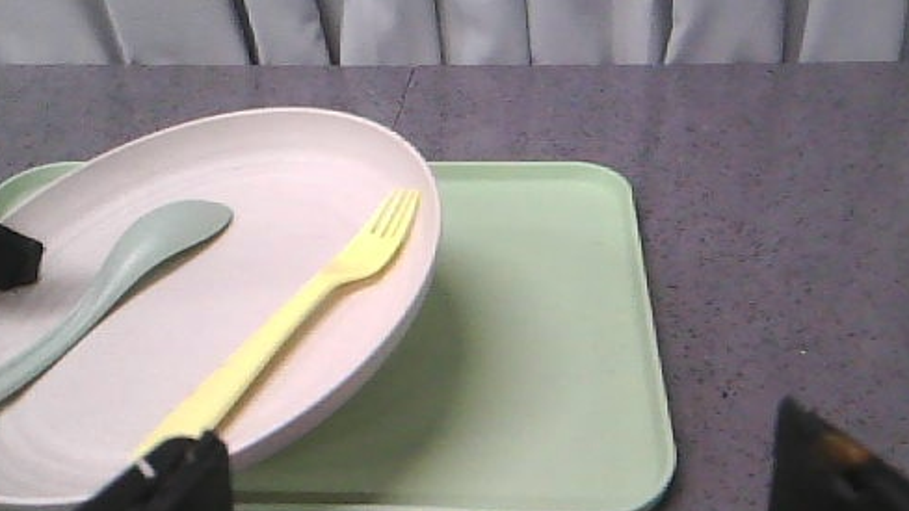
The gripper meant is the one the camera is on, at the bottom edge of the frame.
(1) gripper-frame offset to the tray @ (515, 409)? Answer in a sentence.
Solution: Go 1.3 centimetres to the right, 13.6 centimetres down and 25.0 centimetres forward.
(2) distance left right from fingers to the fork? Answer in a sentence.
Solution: To line the gripper up with the fork, it needs to move 5.0 centimetres to the left.
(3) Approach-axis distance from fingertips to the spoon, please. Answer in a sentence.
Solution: Looking down the gripper's axis, the fingertips are behind the spoon by 31.8 centimetres.
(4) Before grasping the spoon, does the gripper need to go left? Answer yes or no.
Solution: yes
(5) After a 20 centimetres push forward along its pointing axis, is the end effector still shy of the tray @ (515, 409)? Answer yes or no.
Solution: yes
